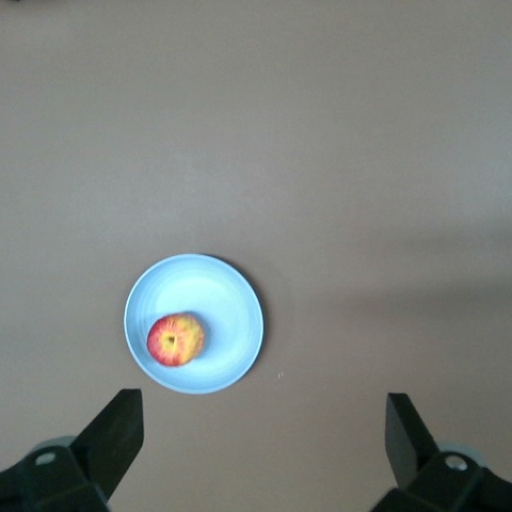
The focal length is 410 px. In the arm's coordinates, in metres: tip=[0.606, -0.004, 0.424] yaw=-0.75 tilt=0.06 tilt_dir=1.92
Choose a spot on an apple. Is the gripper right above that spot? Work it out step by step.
Apple: pixel (175, 341)
Spot straight below the gripper: (301, 286)
Gap right in the image ≈ -0.165 m
Gap up in the image ≈ -0.063 m
Image right, in the arm's axes = (cos(yaw), sin(yaw)) = (cos(-0.75), sin(-0.75)) = (0.732, -0.682)
Image up, in the arm's axes = (-sin(yaw), cos(yaw)) = (0.682, 0.732)
Move = gap right × image right + gap up × image up = -0.165 × (0.732, -0.682) + (-0.063) × (0.682, 0.732) = (-0.164, 0.066) m
New position = tip + move = (0.606, -0.004) + (-0.164, 0.066) = (0.442, 0.062) m
Distance to move = √((-0.164)² + 0.066²) = 0.177 m
Lined up (within 0.02 m)? 0.177 ≥ 0.02, so no
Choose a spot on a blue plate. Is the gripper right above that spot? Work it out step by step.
Blue plate: pixel (198, 285)
Spot straight below the gripper: (301, 286)
Gap right in the image ≈ -0.147 m
Gap up in the image ≈ 0.004 m
Image right, in the arm's axes = (cos(yaw), sin(yaw)) = (cos(-0.75), sin(-0.75)) = (0.732, -0.682)
Image up, in the arm's axes = (-sin(yaw), cos(yaw)) = (0.682, 0.732)
Move = gap right × image right + gap up × image up = -0.147 × (0.732, -0.682) + 0.004 × (0.682, 0.732) = (-0.105, 0.103) m
New position = tip + move = (0.606, -0.004) + (-0.105, 0.103) = (0.501, 0.099) m
Distance to move = √((-0.105)² + 0.103²) = 0.147 m
Lined up (within 0.02 m)? 0.147 ≥ 0.02, so no
